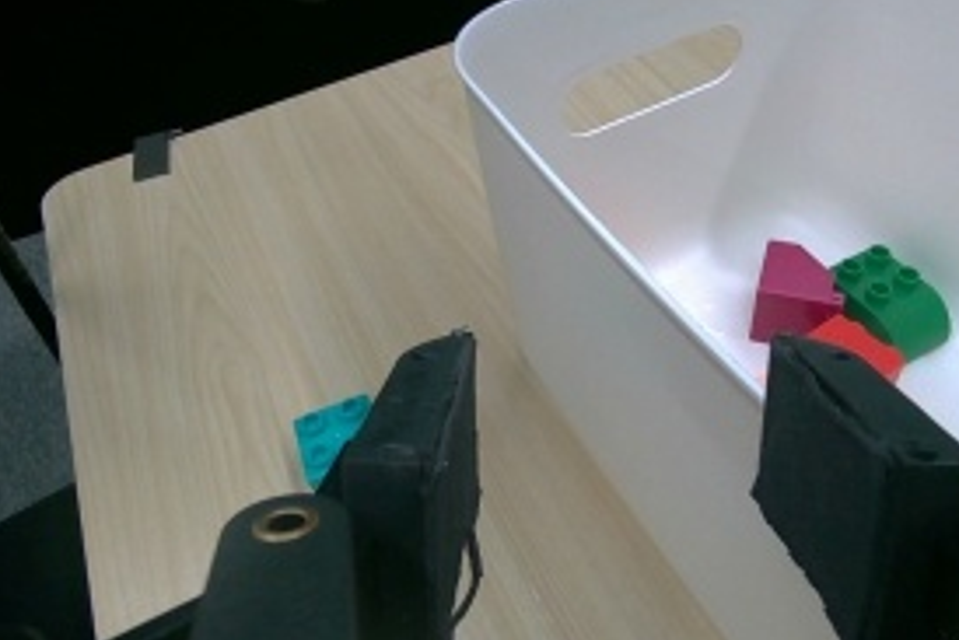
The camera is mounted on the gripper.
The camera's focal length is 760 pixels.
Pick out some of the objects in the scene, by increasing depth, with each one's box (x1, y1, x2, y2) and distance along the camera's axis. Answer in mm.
red toy block: [808, 315, 906, 381]; 290 mm
teal toy block: [294, 395, 371, 490]; 298 mm
red toy block: [749, 241, 844, 343]; 303 mm
teal toy block: [833, 245, 952, 360]; 307 mm

